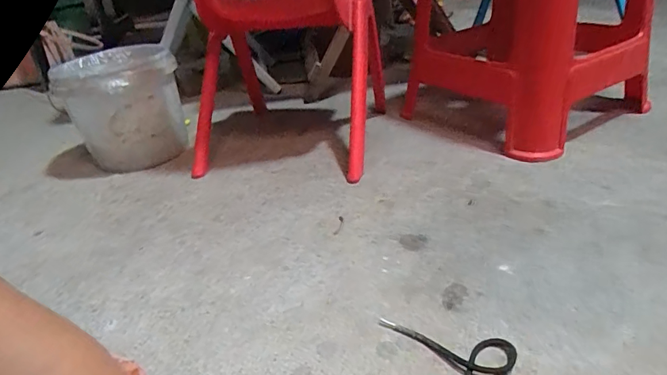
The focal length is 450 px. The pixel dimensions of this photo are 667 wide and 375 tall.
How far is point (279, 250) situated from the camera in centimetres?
65.0

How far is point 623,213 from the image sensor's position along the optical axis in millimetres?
635

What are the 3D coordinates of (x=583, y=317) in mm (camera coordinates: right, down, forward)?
(270, 140, 486)

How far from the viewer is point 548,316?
0.49 metres

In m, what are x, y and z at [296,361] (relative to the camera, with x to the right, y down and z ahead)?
(-0.039, 0.184, 0.478)

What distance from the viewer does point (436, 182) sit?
2.519 ft

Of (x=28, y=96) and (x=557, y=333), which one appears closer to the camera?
(x=557, y=333)

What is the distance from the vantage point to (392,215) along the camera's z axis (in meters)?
0.69

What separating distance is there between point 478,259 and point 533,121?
50.2cm

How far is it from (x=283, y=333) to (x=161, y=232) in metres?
0.30

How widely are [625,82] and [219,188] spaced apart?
0.79 m

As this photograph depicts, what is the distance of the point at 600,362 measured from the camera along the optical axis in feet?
1.44

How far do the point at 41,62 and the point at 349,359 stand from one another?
162.2cm

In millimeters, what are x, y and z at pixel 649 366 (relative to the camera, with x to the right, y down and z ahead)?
(299, 169, 427)

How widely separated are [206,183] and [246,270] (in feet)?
0.90

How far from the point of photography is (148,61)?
86.9 cm

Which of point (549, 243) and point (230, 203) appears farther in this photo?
point (230, 203)

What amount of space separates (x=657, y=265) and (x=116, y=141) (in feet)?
2.89

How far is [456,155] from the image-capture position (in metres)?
0.85

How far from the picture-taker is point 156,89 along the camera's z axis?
0.88 metres

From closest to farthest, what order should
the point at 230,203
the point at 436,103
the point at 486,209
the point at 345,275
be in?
1. the point at 345,275
2. the point at 486,209
3. the point at 230,203
4. the point at 436,103

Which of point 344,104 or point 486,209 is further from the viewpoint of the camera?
point 344,104

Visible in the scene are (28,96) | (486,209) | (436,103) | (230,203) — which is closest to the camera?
(486,209)
